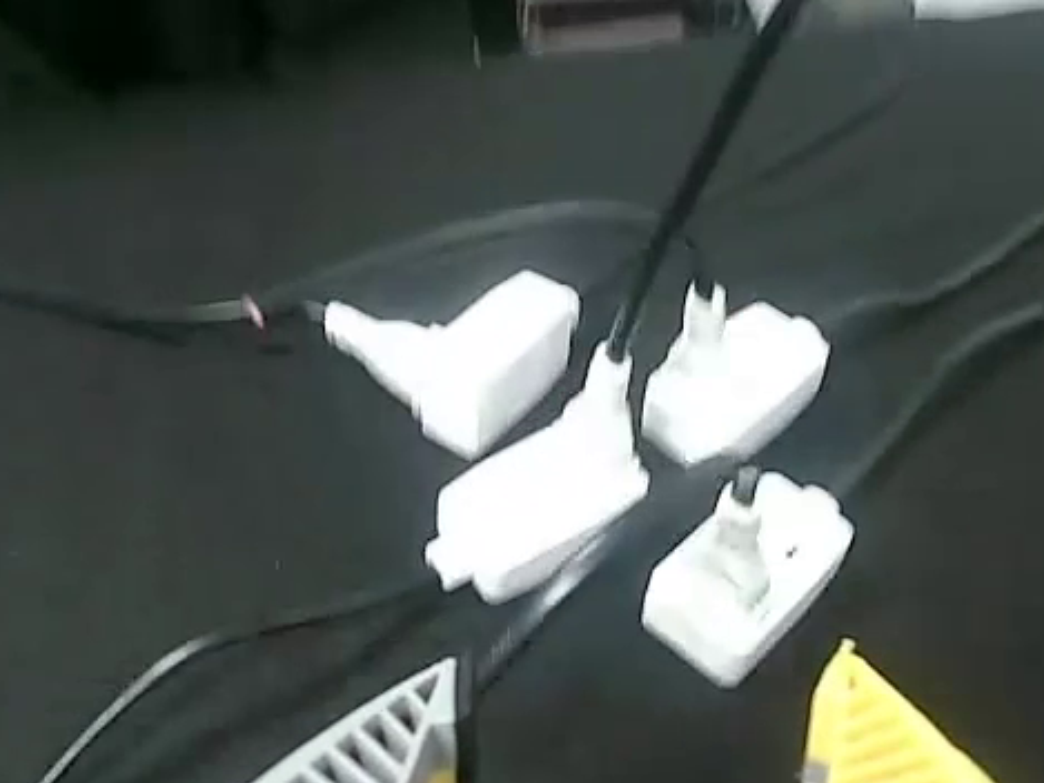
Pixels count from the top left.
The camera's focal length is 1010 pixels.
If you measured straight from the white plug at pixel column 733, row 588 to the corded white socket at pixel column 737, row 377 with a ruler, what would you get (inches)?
around 2.4 inches
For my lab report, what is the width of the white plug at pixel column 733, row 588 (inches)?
around 1.3 inches
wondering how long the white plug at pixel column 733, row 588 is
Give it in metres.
around 0.055 metres
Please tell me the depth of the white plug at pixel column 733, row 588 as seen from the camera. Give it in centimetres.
around 23.5 centimetres
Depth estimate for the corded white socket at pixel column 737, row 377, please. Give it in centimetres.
around 26.2 centimetres
